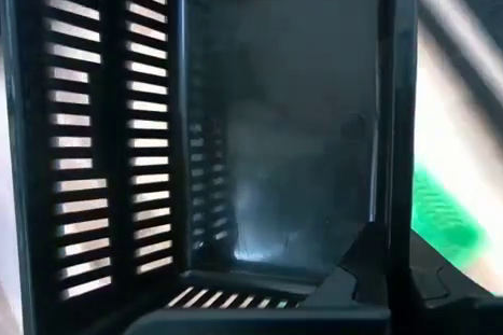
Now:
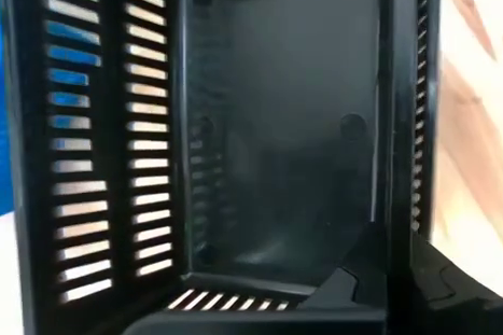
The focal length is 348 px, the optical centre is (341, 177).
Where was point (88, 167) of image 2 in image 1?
moved
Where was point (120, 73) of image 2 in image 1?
moved
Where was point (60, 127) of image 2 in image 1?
moved
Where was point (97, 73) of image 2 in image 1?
moved
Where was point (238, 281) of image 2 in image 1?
moved
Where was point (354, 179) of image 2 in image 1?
moved
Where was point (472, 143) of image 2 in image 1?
out of view
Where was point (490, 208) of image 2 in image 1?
out of view
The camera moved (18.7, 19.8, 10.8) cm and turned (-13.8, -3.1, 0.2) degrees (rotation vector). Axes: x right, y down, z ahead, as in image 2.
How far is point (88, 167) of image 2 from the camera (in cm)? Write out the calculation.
Same point in image 1: it moved, so can't triangulate
Estimated depth: about 13.0 cm
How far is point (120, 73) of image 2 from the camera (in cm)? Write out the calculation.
Same point in image 1: it moved, so can't triangulate
Estimated depth: about 14.2 cm
